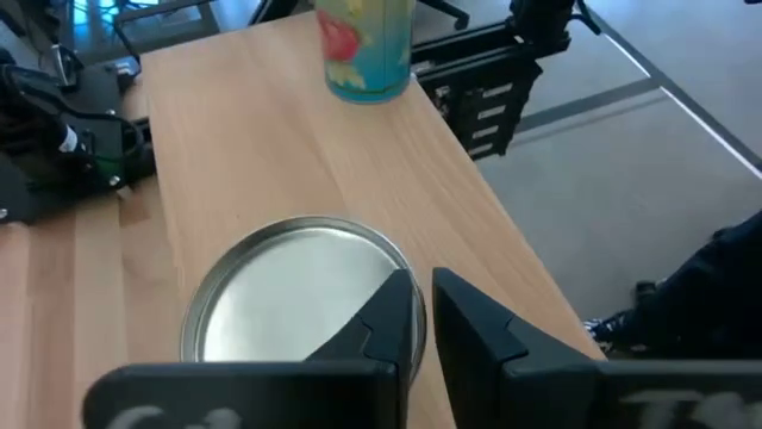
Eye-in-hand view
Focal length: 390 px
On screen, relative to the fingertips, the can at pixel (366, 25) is higher.
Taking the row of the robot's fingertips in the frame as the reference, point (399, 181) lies above it.
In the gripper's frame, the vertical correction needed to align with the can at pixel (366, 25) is 85 mm up.
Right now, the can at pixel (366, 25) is 178 mm from the gripper tips.
